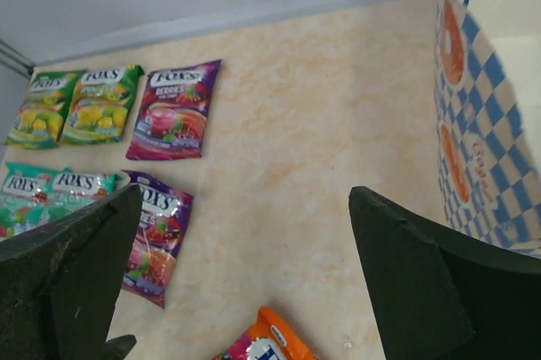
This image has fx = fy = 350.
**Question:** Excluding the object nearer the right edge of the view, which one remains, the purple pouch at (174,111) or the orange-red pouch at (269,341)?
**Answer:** The purple pouch.

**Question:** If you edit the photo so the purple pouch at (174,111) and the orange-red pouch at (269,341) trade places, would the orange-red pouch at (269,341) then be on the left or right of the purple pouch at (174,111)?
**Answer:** Left.

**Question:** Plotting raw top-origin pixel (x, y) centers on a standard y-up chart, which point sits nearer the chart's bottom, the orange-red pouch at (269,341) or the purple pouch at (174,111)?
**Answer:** The purple pouch.

